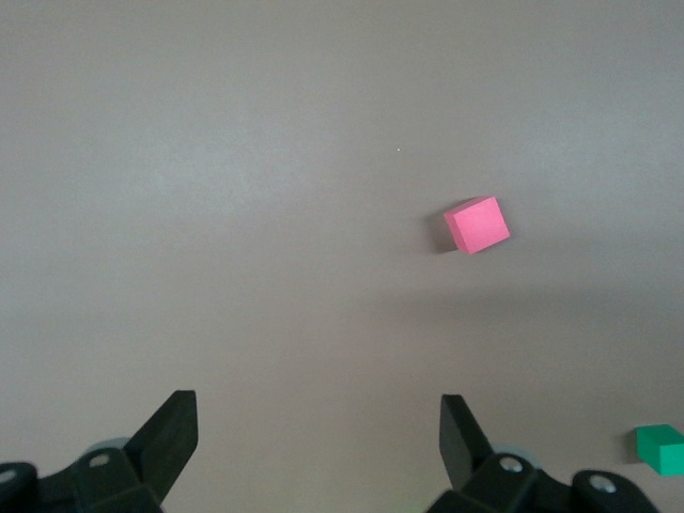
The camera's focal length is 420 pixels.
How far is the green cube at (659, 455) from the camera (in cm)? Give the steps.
Real size ≈ 7.0 cm
Edges: (659, 425), (659, 473)
Size in the image = 473 - 425 = 48 px
Depth = focal length * real size / size in the image = 420 * 7.0 / 48 = 61.2 cm
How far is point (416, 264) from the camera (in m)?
0.62
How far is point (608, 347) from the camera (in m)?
0.63
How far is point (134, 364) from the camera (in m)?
0.65
